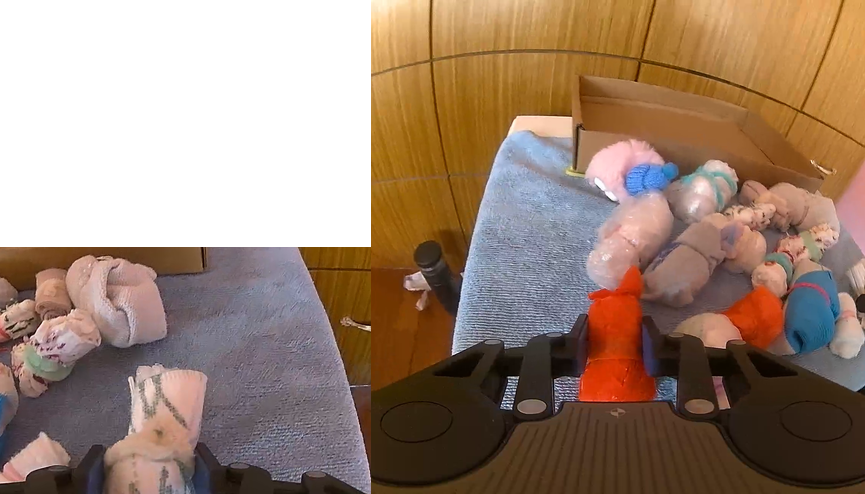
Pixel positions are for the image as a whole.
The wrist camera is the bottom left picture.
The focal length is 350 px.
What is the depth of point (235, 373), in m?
0.207
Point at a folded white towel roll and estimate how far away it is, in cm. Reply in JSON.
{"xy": [117, 296], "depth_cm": 21.1}
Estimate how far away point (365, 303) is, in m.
0.526
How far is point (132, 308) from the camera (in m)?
0.211
